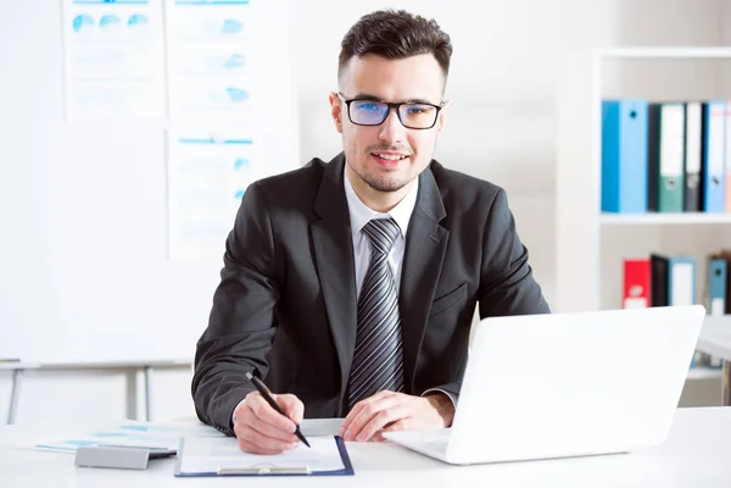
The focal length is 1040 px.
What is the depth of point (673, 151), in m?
3.072
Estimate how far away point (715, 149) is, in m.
3.096
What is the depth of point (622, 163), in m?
3.070
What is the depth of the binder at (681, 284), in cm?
317.6
